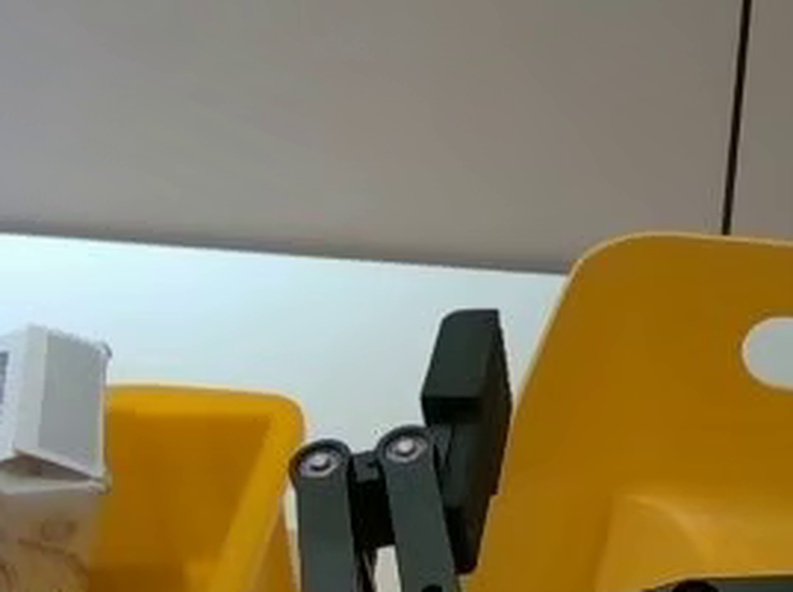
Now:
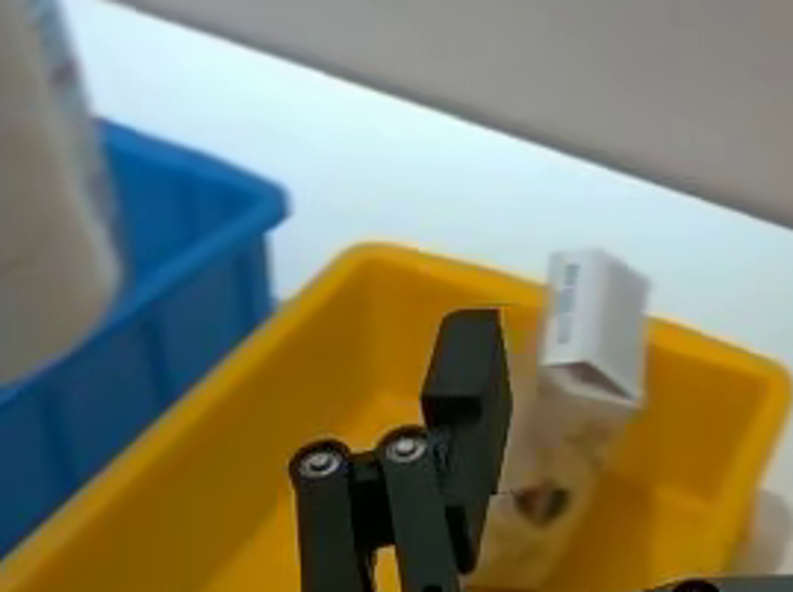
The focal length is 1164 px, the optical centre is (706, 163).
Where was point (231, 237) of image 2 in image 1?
out of view
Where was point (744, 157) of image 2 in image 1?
[238, 193]
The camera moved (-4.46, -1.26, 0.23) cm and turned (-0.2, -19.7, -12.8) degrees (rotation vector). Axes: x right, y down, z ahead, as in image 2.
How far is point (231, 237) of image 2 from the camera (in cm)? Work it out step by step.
Match in image 1: out of view, so can't triangulate
Estimated depth ≈ 43.8 cm
